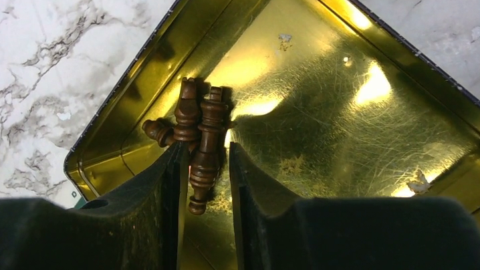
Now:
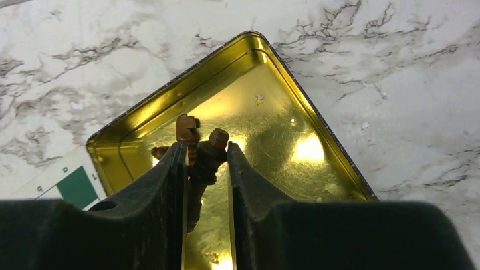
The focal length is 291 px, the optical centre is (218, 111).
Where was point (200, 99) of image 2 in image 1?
[202, 66]
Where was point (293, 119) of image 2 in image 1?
[345, 57]
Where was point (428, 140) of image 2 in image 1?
out of view
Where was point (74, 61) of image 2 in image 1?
[45, 62]
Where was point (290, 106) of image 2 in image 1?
[336, 38]
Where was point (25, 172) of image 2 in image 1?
hidden
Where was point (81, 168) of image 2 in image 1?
hidden
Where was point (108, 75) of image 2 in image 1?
[85, 67]
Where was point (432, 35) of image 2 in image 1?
out of view
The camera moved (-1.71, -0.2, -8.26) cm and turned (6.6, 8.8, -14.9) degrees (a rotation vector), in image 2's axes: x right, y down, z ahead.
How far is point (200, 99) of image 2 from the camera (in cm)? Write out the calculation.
Same point in image 1: (202, 66)
Lens distortion: small
Without the rotation = (202, 66) rotated by (-6.6, -8.8, 14.9) degrees = (165, 91)
Shift in x = 165 - 200 = -35 px
Pixels from centre = 165 - 218 = -53 px
Depth = (focal length * move right - pixels from centre * move ahead) / shift = (291 * (-1.71) - (-53) * (-8.26)) / (-35) = (-497.61 - 437.78) / (-35) = -935.39 / (-35) = 26.7 cm
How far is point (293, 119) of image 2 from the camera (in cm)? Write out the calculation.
Same point in image 1: (345, 57)
Lens distortion: small
Without the rotation = (345, 57) rotated by (-6.6, -8.8, 14.9) degrees = (299, 119)
Shift in x = 299 - 293 = 6 px, too small to triangulate
Depth by eye: about 24.9 cm
